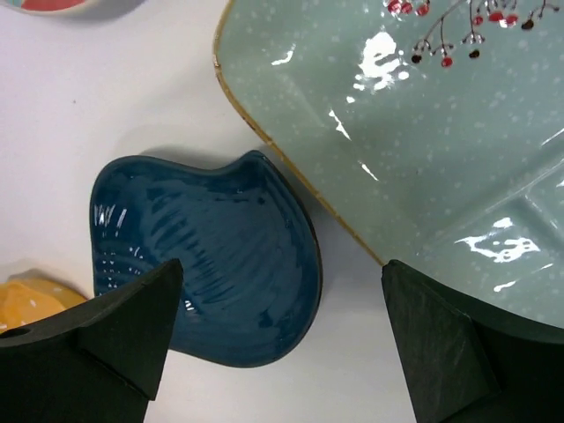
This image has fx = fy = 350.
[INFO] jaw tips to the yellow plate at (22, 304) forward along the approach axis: 3.4 inches
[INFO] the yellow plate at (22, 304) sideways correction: Left: 10.8 inches
